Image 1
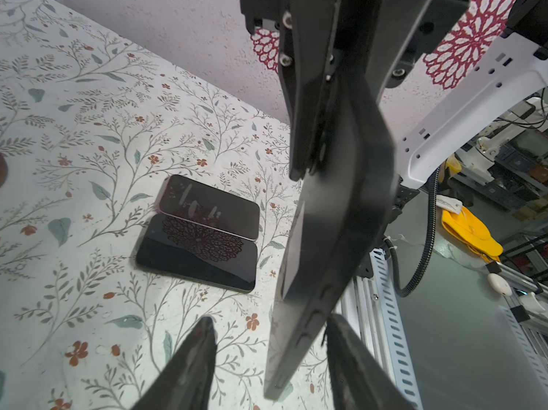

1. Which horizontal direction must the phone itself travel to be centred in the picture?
Right
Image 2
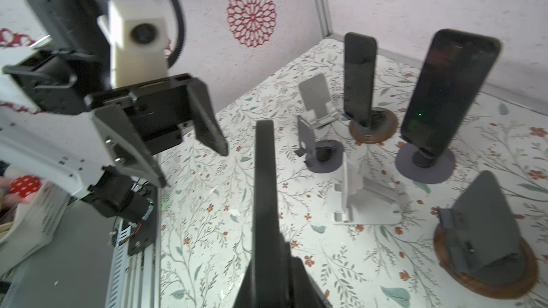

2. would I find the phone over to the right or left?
Right
